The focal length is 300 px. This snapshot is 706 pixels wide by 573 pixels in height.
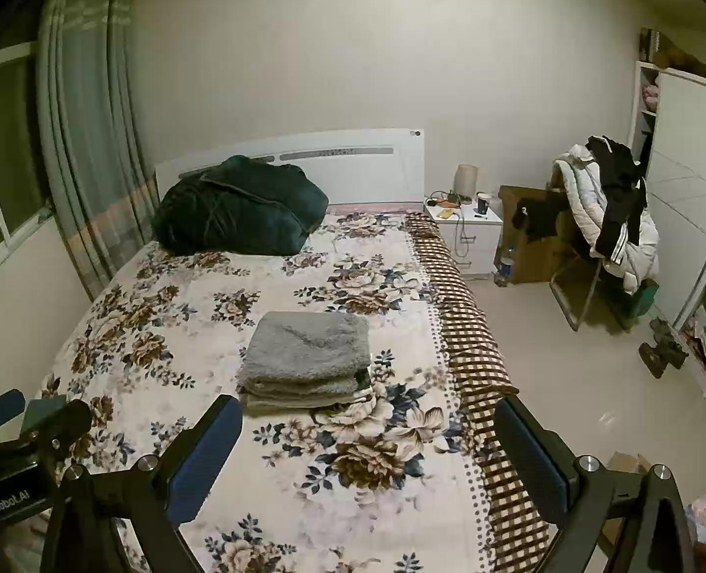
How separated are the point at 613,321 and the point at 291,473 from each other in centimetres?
245.7

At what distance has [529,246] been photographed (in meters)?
1.858

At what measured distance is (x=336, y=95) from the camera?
5.561 ft

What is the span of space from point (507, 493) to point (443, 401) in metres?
0.311

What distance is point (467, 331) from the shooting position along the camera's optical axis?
3.206 feet

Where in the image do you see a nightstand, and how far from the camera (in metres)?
[469,234], 1.887 metres

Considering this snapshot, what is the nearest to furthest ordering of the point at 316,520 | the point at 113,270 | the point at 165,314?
1. the point at 316,520
2. the point at 165,314
3. the point at 113,270

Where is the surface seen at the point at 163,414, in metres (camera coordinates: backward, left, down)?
(-0.747, 0.591, 0.378)

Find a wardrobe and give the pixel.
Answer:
[689,212]

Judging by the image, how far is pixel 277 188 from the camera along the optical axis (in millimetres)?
1607

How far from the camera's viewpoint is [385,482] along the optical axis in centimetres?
59.6

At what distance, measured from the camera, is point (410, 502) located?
55.3cm

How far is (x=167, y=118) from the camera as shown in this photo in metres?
1.667

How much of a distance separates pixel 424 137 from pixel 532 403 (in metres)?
1.782

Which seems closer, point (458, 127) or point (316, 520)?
point (316, 520)

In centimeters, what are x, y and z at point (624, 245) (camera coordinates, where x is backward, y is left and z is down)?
(-120.4, -153.0, -28.0)

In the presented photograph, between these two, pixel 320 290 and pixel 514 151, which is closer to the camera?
pixel 320 290

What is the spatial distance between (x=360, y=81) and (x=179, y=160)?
1.388 metres

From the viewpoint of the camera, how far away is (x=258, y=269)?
136.7 cm
